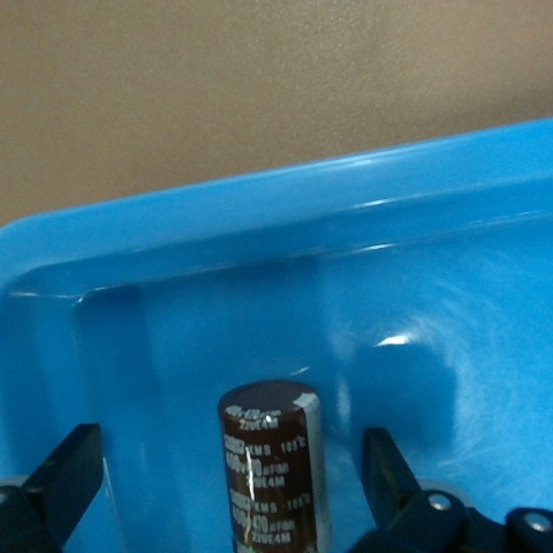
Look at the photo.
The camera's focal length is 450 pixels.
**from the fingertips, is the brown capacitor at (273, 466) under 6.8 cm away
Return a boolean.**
True

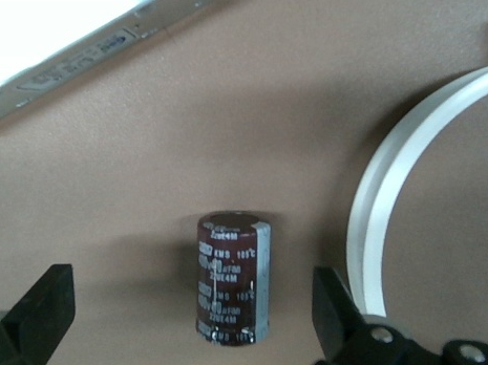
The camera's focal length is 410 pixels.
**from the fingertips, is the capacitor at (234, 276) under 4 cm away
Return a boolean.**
True

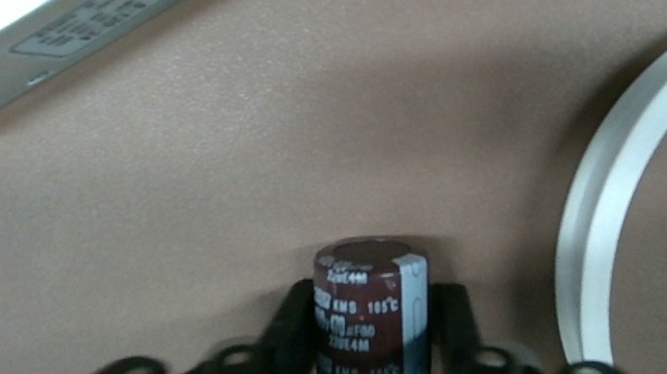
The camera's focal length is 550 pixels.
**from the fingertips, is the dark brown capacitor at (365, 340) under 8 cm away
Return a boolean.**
True

